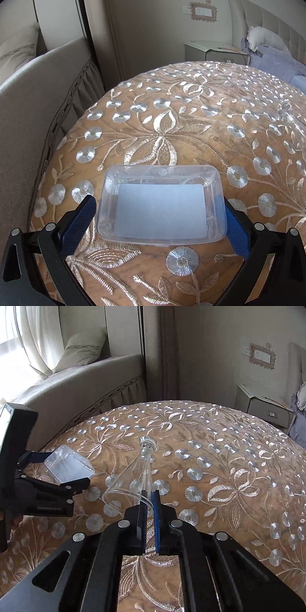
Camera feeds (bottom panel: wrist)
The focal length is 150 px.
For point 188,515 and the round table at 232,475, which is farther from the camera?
the round table at 232,475
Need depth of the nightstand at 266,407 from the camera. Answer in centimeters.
approximately 76.3 centimeters
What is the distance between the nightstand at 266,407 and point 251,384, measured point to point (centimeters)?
approximately 37.2 centimeters
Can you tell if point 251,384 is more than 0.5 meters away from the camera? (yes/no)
yes
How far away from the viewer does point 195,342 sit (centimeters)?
approximately 87.1 centimeters
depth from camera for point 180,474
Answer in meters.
approximately 0.205 meters
